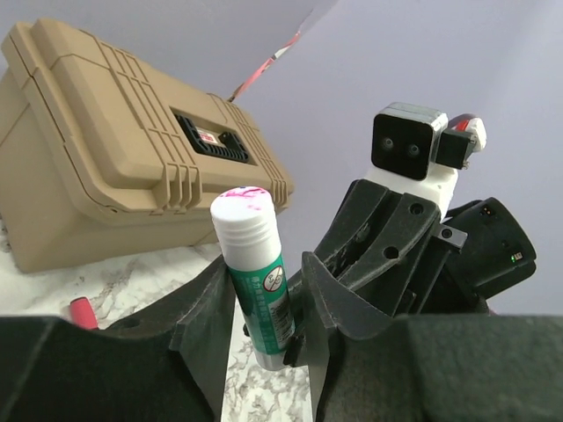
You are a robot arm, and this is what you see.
Looking from the camera, how much further away is pixel (164, 287) than pixel (415, 121)?
Options: 35.4 cm | 18.4 cm
Answer: 35.4 cm
Is pixel (536, 58) further away from the camera than pixel (309, 98)?
Options: No | Yes
Answer: No
Going by depth from the camera, is pixel (121, 53) the nearer one relative to pixel (333, 384)?
Options: No | Yes
Answer: No
Could you work out the distance between pixel (536, 58) and pixel (121, 53)?
Options: 23.3 cm | 71.3 cm | 40.8 cm
Answer: 71.3 cm
Give me the depth of pixel (240, 57).
Options: 285.4 cm | 121.5 cm | 186.2 cm | 79.3 cm
Answer: 79.3 cm
In three-dimensional space, how far apart are pixel (164, 287) and pixel (240, 57)?
Options: 54.3 cm | 32.5 cm
Answer: 54.3 cm
How far is pixel (309, 98) located from pixel (415, 121)?
Options: 44.7 cm | 65.7 cm
Answer: 65.7 cm
